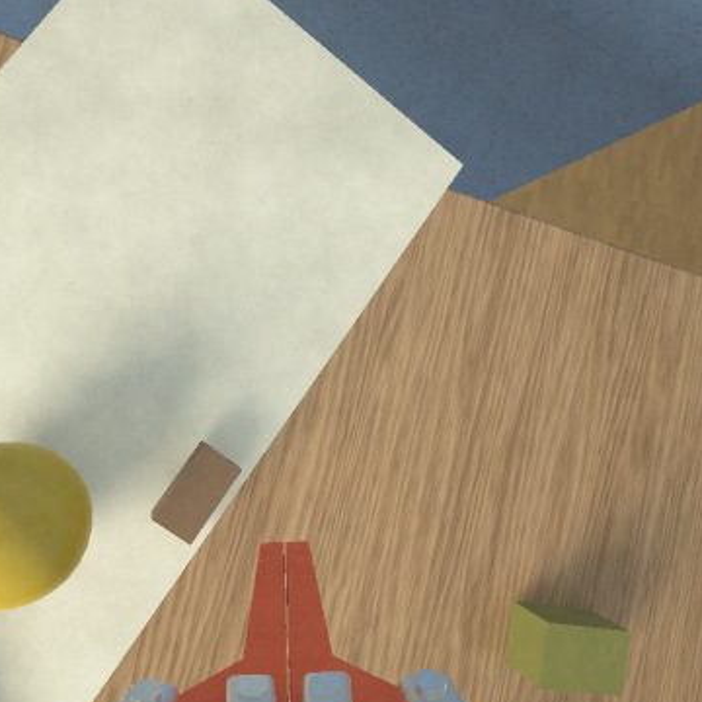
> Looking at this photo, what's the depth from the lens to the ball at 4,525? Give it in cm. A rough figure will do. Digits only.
23
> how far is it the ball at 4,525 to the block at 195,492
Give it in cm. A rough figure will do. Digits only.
9
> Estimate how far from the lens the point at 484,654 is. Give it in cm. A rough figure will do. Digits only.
36
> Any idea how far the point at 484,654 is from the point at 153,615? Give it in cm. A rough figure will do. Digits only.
18
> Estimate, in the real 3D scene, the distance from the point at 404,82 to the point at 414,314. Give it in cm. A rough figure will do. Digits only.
59
